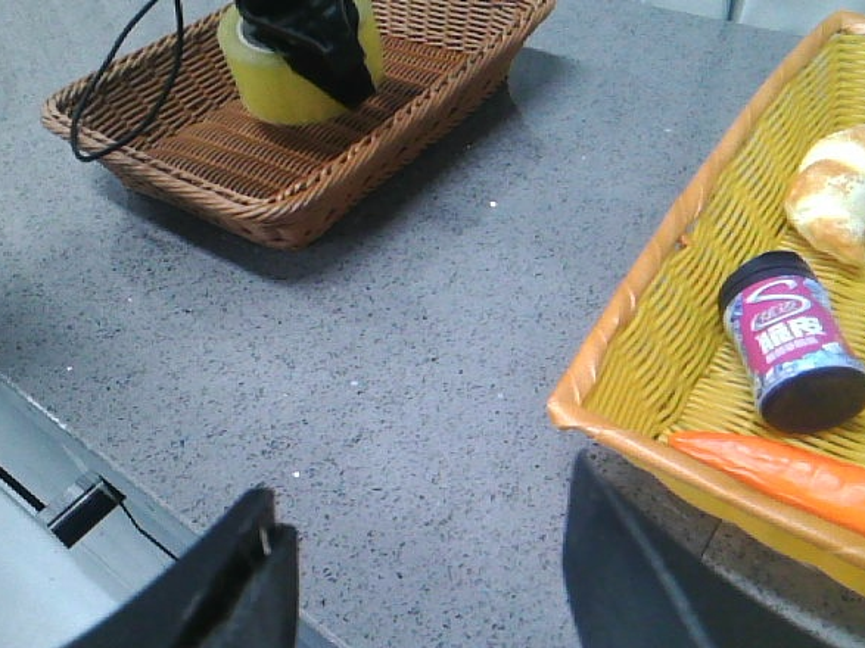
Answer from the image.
Is the yellow basket at 656,371 located at the right of the gripper, in this picture?
yep
hmm, the carrot... left of my hand or right?
right
What distance lies between the brown wicker basket at 265,183 and the tips of the gripper?
43.7 cm
